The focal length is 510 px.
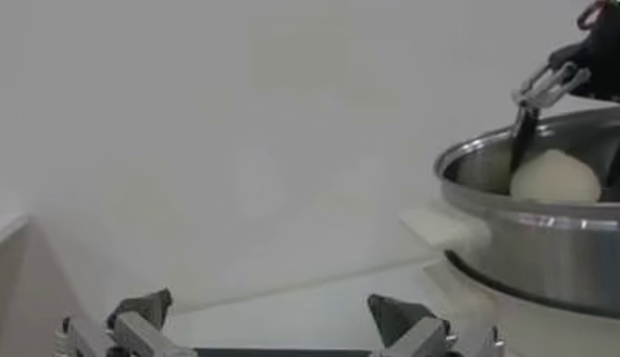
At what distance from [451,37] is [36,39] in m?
0.56

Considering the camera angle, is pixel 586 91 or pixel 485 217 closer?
pixel 485 217

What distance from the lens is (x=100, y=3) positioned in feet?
2.10

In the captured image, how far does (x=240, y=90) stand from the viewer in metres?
0.69

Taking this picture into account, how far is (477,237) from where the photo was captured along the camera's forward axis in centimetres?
37.8

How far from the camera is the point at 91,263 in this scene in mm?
719

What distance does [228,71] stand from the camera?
68.2cm

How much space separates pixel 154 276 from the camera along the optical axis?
73.5 centimetres

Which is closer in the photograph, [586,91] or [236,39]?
[586,91]

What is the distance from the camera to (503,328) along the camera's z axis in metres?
0.40

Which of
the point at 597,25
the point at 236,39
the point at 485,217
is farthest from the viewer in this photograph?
the point at 236,39

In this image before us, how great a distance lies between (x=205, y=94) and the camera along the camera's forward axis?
685 mm

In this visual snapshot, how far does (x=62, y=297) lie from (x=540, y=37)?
78.0cm

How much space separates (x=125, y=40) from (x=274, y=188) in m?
0.29

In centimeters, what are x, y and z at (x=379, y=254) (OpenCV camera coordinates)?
(10.0, 11.3, 77.0)

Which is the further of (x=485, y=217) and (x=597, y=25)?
(x=597, y=25)

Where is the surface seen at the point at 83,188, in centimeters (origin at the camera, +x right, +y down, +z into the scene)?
(-32.5, 1.4, 69.2)

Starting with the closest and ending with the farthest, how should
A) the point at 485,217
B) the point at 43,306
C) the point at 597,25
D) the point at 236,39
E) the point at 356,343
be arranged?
the point at 485,217 < the point at 597,25 < the point at 356,343 < the point at 236,39 < the point at 43,306

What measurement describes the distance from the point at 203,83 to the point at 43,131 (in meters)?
0.23

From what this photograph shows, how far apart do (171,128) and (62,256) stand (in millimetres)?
254

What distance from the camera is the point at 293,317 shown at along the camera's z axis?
68.2cm

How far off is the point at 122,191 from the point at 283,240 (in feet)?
0.80

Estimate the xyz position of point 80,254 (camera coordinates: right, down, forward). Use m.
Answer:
(-0.340, 0.113, 0.714)
